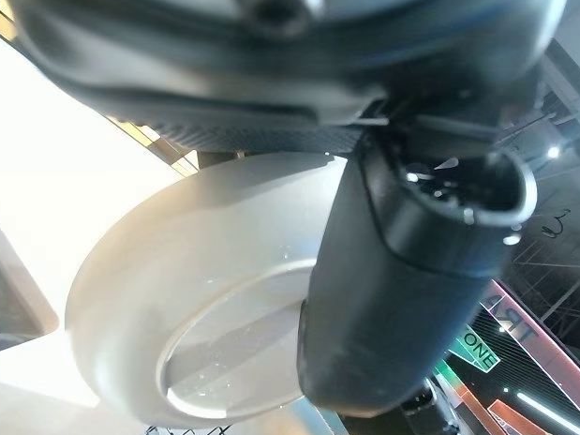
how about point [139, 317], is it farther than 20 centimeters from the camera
no
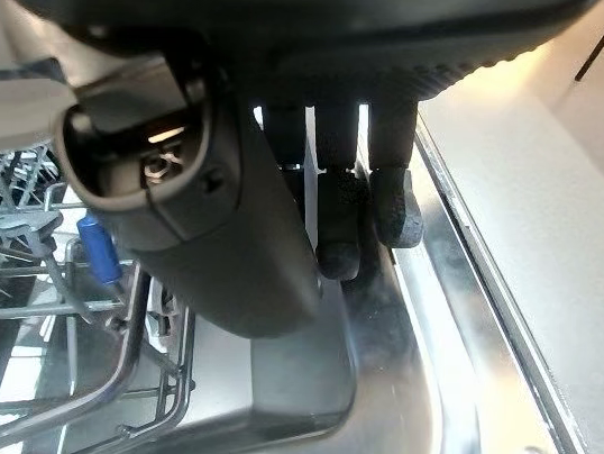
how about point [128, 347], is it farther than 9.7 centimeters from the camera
yes
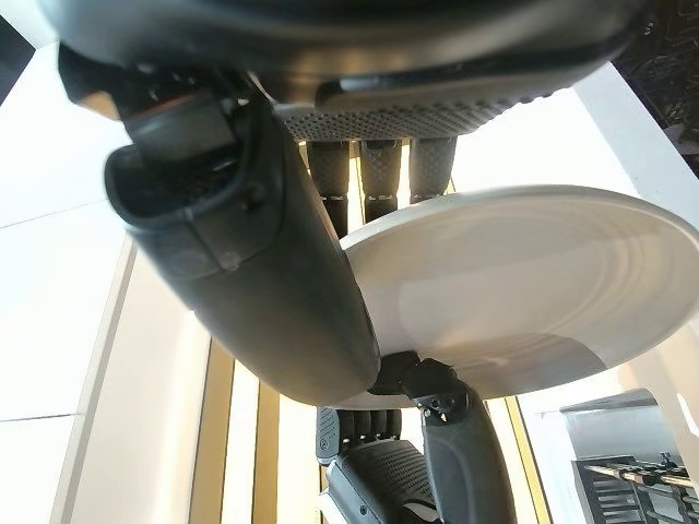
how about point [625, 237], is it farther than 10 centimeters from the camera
yes
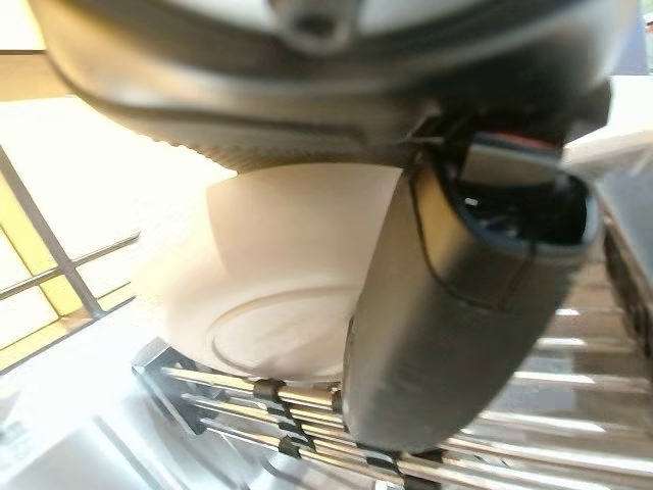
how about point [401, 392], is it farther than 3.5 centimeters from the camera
yes
